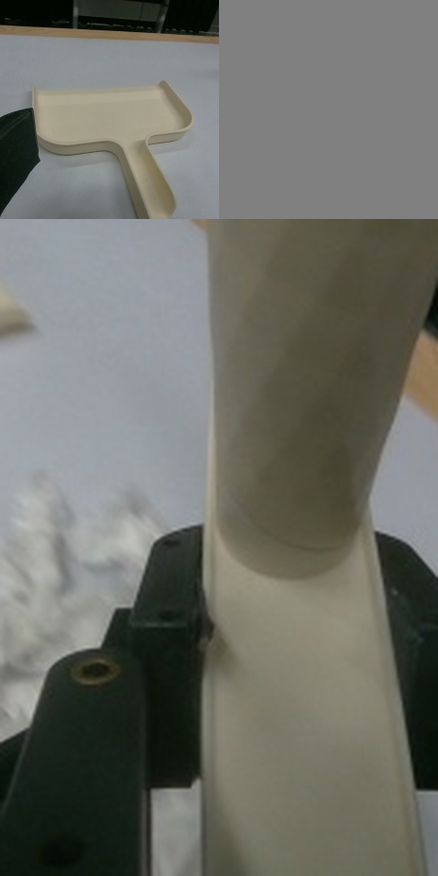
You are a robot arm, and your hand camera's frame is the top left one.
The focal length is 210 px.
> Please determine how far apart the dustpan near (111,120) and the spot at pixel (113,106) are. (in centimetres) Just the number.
2.6
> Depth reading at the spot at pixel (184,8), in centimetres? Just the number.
220.5
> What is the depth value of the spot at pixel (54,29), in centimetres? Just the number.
45.5
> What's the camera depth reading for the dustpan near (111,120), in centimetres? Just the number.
23.4
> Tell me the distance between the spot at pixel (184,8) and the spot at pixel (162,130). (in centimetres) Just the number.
240.4
